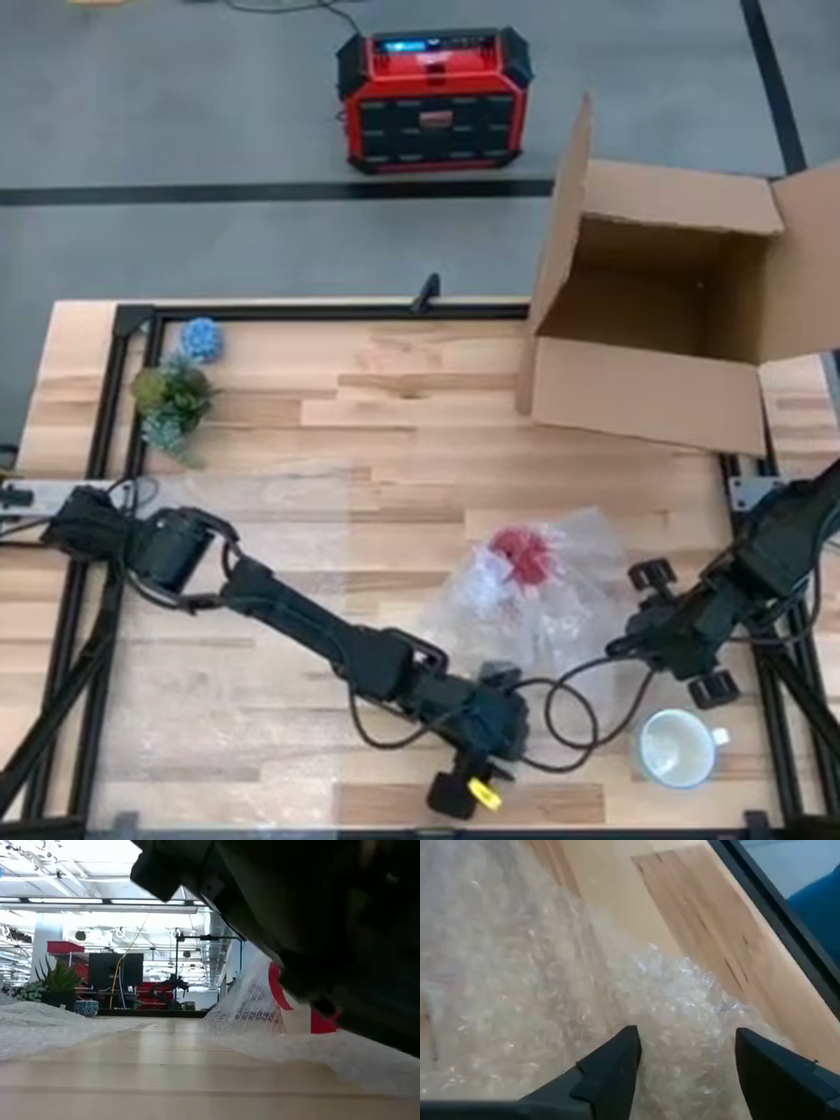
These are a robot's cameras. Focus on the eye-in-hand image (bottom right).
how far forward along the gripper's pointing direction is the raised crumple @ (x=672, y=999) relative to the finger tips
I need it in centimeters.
2.0 centimeters
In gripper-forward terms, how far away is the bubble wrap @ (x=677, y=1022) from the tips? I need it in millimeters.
12 millimeters
